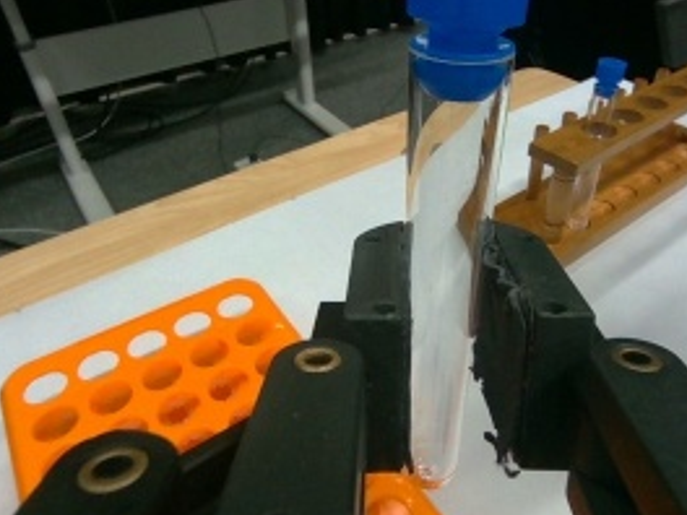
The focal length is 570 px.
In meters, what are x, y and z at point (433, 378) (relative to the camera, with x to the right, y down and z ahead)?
(0.015, 0.020, 0.092)

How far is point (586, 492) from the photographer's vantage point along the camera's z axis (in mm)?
71

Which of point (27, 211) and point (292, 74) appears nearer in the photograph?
point (27, 211)

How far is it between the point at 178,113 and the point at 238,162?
44.5 centimetres

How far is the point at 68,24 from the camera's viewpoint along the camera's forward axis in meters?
1.716

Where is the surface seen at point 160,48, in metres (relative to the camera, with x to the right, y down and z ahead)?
(-0.520, -0.601, 1.659)

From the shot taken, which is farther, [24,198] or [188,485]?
[24,198]

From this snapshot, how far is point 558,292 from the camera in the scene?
77 mm

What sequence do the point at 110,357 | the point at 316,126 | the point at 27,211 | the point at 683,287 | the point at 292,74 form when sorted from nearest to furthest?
1. the point at 110,357
2. the point at 683,287
3. the point at 27,211
4. the point at 316,126
5. the point at 292,74

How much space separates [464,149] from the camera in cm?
6.9

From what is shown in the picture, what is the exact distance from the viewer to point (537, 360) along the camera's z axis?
0.074 m

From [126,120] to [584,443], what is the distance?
2119 millimetres

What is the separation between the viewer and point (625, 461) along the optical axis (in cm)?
5.8

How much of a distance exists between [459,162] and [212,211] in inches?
16.74

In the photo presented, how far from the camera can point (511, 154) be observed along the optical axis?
1.587 ft

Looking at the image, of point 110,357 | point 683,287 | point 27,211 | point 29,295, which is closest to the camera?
point 110,357

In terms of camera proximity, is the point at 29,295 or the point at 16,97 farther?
the point at 16,97

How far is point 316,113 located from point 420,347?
187.8 cm

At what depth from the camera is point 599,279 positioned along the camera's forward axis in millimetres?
357

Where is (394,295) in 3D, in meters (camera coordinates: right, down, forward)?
(0.008, 0.005, 0.082)

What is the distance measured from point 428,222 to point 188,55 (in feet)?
5.921

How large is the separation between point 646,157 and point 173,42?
1530 millimetres

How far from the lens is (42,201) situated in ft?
5.413
